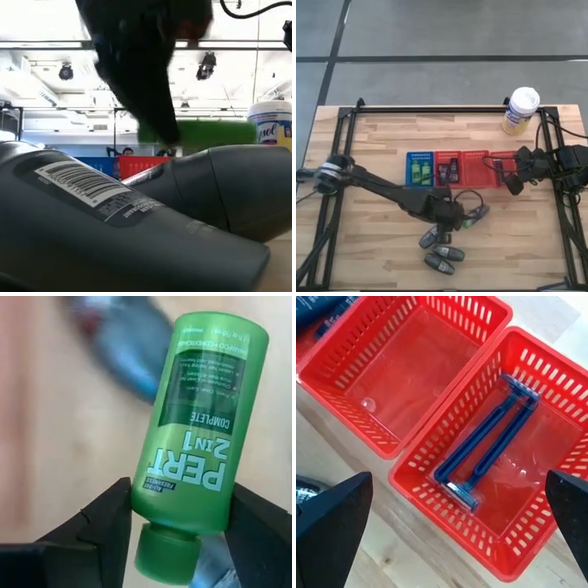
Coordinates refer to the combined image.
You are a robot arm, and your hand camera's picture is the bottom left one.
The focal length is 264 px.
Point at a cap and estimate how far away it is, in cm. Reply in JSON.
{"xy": [168, 555], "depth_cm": 8.5}
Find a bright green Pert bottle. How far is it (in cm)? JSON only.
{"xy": [204, 418], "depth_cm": 8.7}
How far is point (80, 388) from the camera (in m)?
0.172
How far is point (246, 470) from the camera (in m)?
0.166
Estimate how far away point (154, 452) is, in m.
0.091
